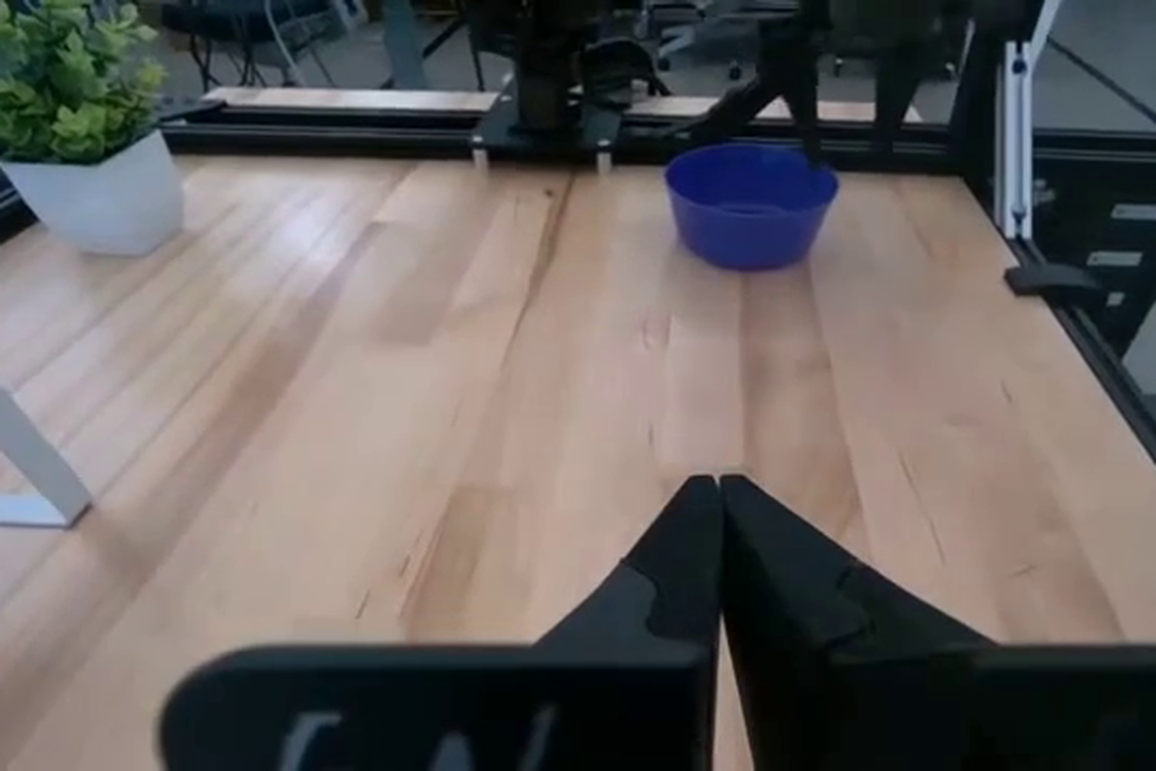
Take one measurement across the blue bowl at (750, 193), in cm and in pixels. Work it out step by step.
Real span ≈ 10.2 cm
Edges: (673, 206), (829, 206)
Span in the image = 829 − 673 = 156 px
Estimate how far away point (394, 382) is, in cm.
37.9
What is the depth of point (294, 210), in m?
0.532
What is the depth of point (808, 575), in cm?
7.2
